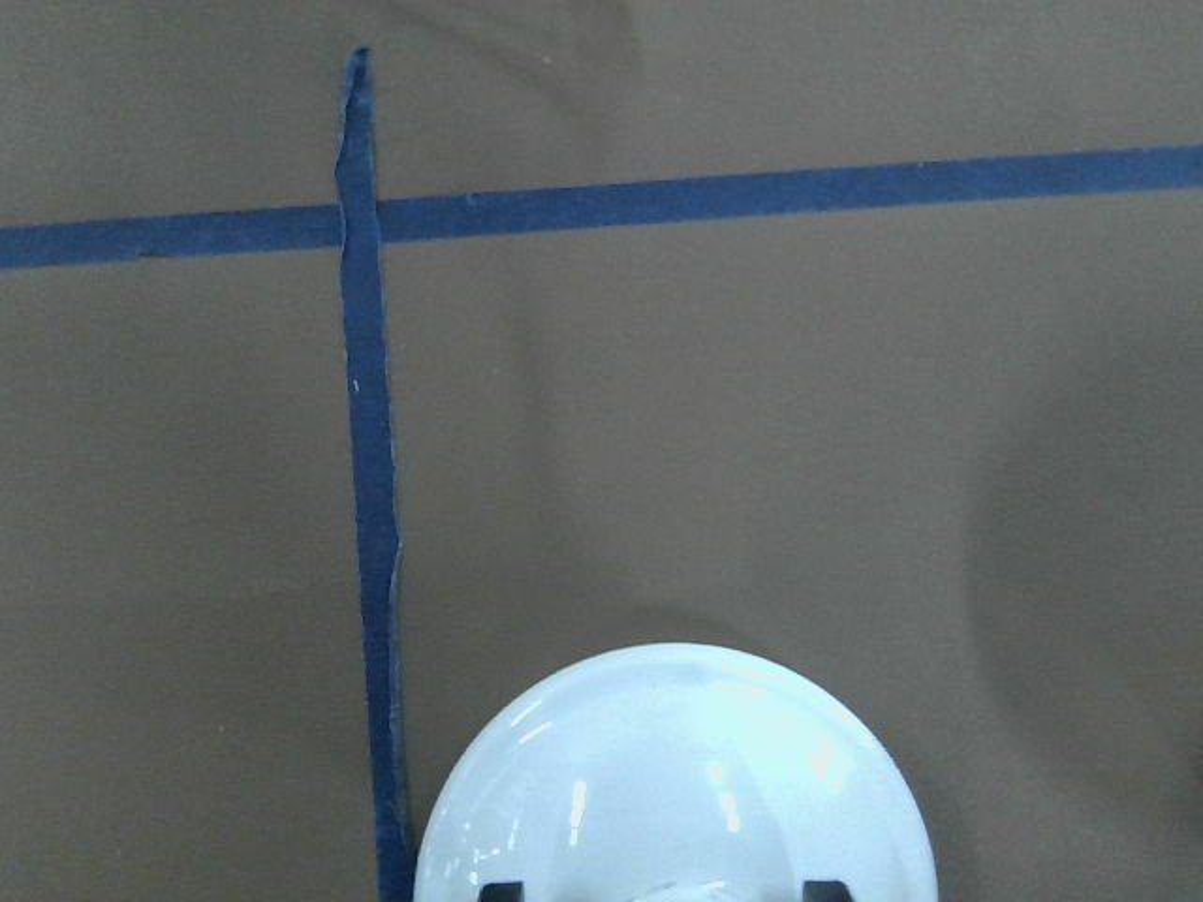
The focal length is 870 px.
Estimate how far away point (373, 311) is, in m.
0.194
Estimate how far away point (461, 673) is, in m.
0.192
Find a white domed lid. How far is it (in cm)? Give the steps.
Pixel: (658, 771)
Edges: (452, 773), (899, 773)
Apparent size = 899 − 452 = 447 px
Real size ≈ 9.3 cm
Distance from the camera = focal length × real size / apparent size = 870 × 9.3 / 447 = 18.1 cm
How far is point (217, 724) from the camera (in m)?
0.192
